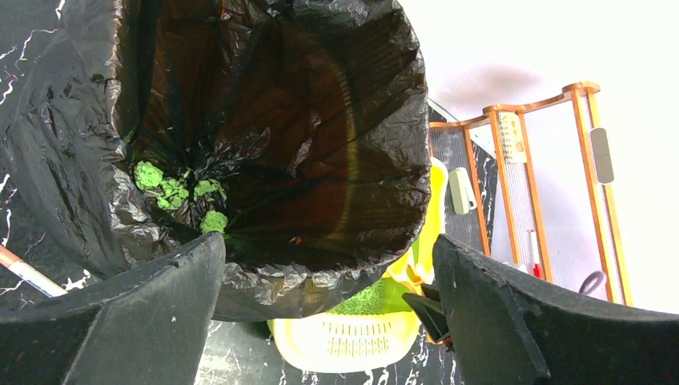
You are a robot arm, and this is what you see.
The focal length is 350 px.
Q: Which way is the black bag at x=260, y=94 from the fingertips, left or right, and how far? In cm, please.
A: 9 centimeters to the left
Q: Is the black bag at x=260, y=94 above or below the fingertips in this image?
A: above
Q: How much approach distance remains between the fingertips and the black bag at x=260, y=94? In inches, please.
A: 11 inches
